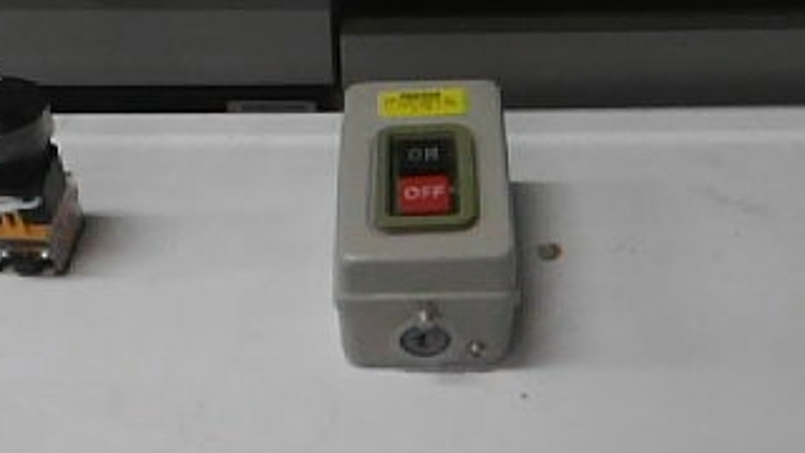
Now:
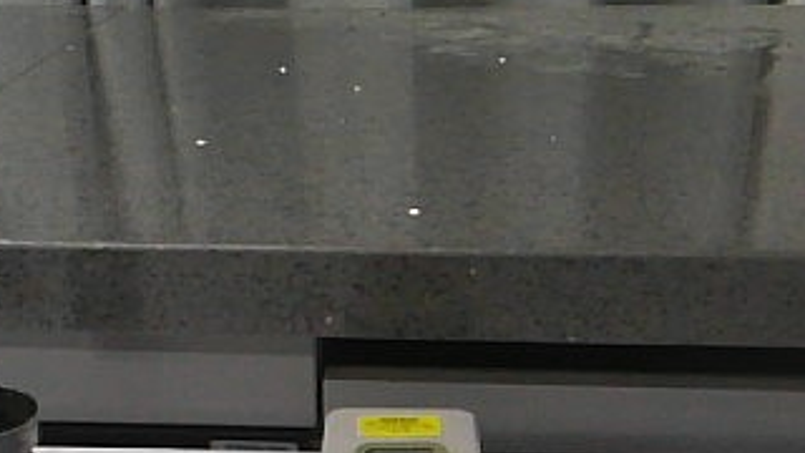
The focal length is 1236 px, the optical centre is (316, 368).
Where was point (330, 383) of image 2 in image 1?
[348, 40]
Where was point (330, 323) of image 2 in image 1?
out of view
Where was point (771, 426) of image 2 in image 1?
out of view
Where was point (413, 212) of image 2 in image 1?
out of view
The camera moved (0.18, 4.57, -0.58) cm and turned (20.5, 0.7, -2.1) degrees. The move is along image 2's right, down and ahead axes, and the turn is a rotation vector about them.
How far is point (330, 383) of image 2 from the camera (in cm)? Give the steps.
Match in image 1: (348, 40)
Lens distortion: small
With the camera's turn undone = (348, 40) rotated by (-20.5, -0.7, 2.1) degrees = (336, 491)
Parallax in y = 491 - 383 = 108 px
Pixels from centre = 491 - 368 = 123 px
Depth = (focal length * move down - pixels from centre * move ahead) / parallax = (1236 * 4.57 - 123 * (-0.58)) / 108 = (5648.52 - (-71.34)) / 108 = 5719.86 / 108 = 53.0 cm
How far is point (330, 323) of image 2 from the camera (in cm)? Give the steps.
Match in image 1: out of view, so can't triangulate
Depth by eye ≈ 50.5 cm
